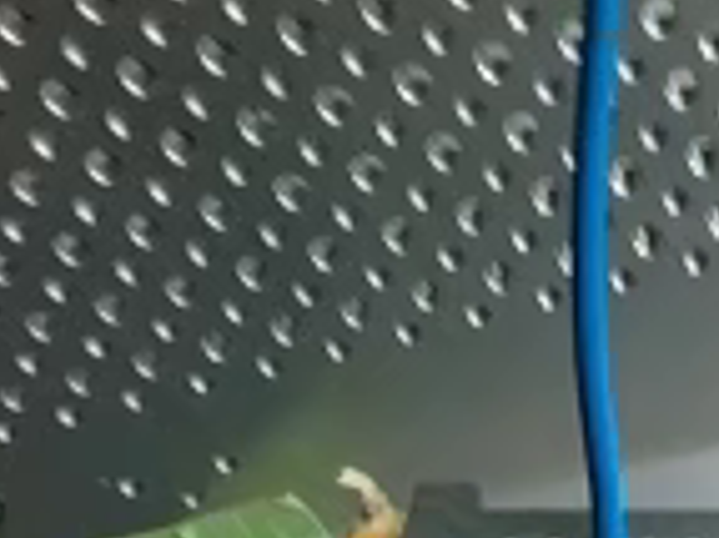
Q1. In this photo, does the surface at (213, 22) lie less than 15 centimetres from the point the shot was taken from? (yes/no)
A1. No.

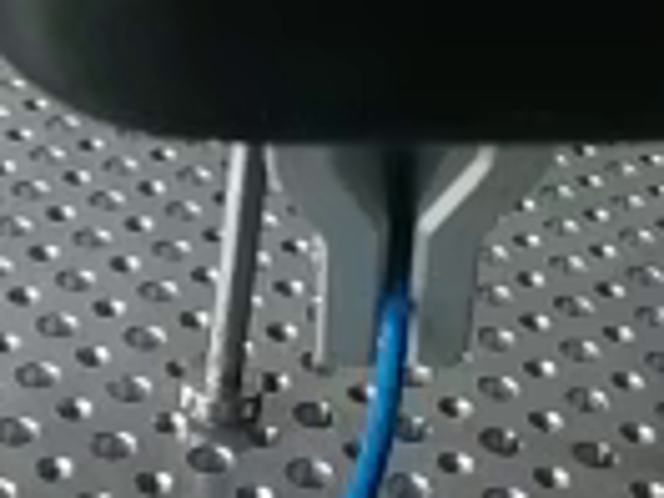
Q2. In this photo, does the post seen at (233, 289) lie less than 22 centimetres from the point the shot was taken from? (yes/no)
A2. No.

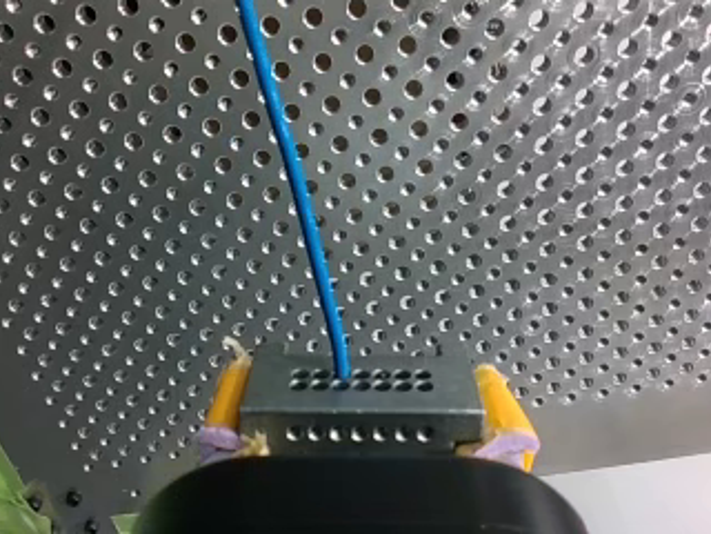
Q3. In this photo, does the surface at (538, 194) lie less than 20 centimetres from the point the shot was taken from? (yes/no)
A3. No.

